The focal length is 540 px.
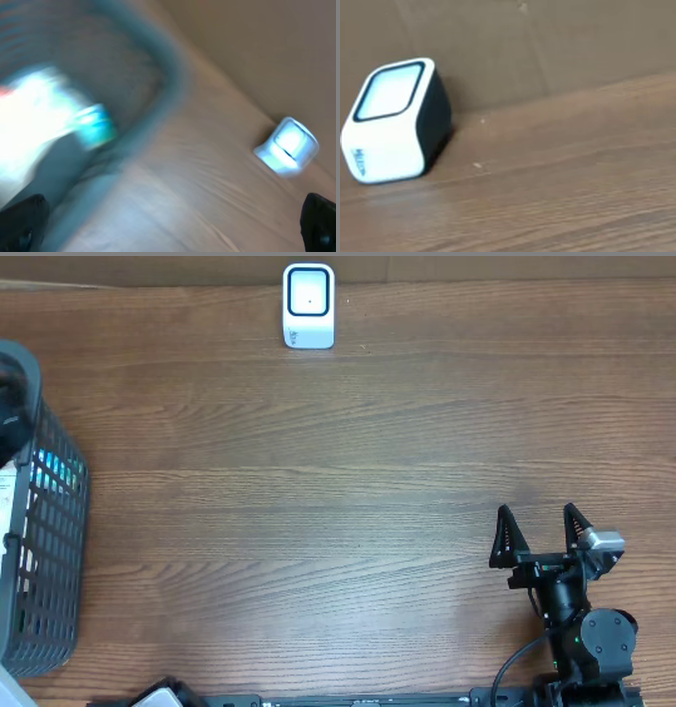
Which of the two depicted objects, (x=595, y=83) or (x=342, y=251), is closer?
(x=342, y=251)

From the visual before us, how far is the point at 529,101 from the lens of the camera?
0.66 meters

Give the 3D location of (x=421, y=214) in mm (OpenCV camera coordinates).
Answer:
(-76, 80, 512)

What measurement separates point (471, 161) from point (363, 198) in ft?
0.38

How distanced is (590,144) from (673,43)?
6.69 inches

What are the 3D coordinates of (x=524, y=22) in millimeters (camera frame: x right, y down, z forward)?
(21, -120, 623)

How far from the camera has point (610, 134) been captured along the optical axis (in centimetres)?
51.9

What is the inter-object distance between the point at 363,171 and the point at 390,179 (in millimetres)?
29

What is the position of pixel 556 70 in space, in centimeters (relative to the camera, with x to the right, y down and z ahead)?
(5.9, -6.7, 64.2)

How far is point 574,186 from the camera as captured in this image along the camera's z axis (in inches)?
18.29

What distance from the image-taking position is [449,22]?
64.9cm

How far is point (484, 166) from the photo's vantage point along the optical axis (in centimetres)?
55.2

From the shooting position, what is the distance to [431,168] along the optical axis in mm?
589

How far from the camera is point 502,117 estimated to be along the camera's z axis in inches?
25.50

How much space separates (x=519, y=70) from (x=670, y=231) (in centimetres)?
33.4

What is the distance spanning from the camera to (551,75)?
0.65 m

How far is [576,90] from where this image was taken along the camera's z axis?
2.111ft

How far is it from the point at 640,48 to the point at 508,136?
181 mm

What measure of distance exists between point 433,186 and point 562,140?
135 mm
